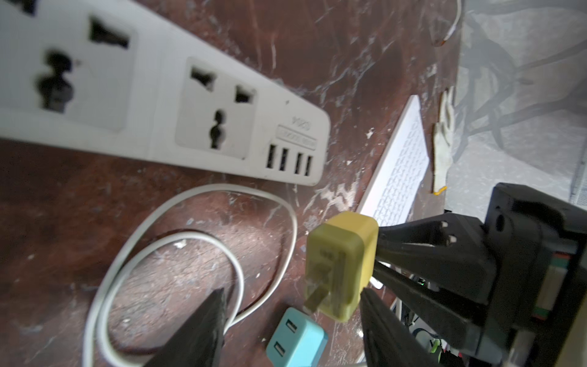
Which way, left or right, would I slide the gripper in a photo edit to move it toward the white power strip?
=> Left.
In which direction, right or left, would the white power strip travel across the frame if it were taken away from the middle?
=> Left.
